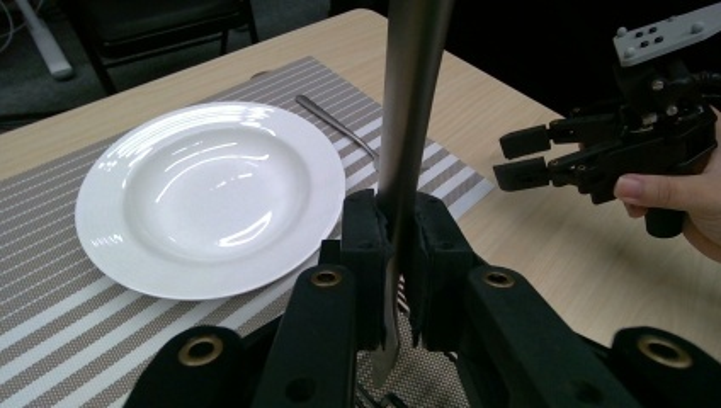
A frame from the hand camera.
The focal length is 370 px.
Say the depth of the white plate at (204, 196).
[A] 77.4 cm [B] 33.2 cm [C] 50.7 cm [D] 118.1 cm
[B]
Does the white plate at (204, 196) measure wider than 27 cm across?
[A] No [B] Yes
[A]
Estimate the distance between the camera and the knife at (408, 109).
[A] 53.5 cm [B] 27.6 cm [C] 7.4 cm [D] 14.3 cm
[C]
